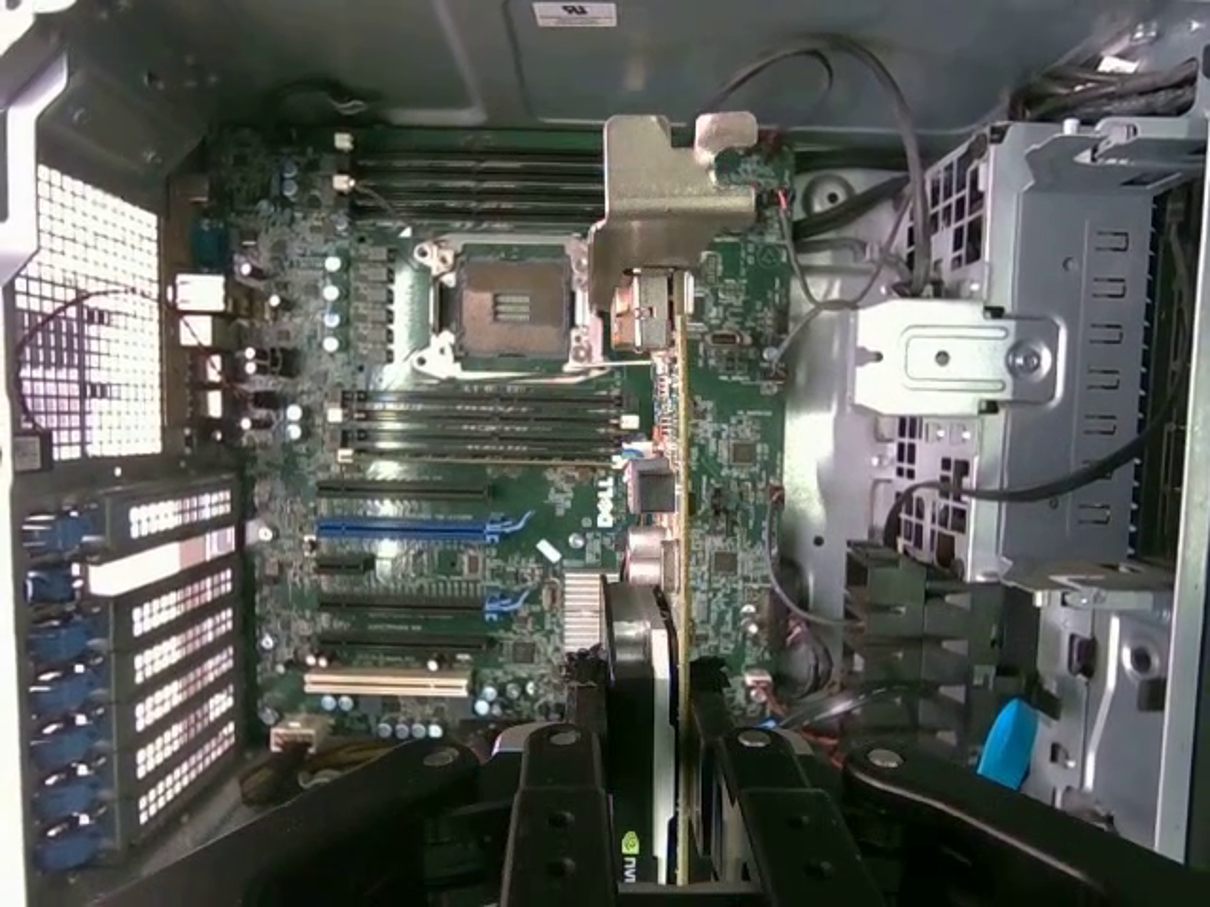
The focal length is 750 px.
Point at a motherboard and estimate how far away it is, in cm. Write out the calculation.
Location: (467, 454)
Edges: (238, 433), (781, 445)
Size in the image = sqrt((781 - 238)^2 + (445 - 433)^2) = 543 px
Actual size: about 28.5 cm
Distance = focal length * actual size / size in the image = 750 * 28.5 / 543 = 39.4 cm
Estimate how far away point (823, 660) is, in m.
0.395
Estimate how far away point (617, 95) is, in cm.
34.3
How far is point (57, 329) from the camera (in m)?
0.284
